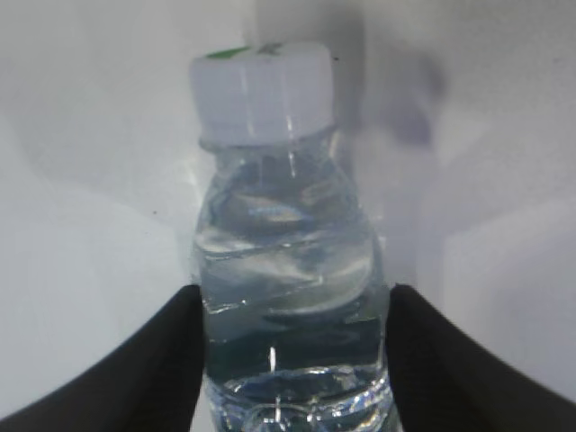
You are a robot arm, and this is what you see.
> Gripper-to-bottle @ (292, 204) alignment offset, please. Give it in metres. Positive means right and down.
[-0.001, -0.027]
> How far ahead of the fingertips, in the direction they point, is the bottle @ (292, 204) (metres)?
0.015
